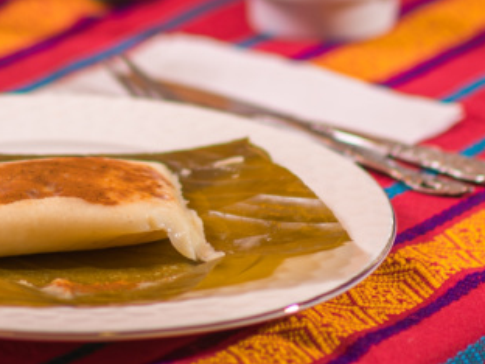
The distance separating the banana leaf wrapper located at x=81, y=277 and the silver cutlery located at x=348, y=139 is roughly 15 cm.
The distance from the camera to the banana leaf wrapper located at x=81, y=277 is 89 cm.
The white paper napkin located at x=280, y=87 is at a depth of 107 cm.
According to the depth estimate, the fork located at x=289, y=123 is 103 cm from the camera.
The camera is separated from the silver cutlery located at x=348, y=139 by 101 cm.
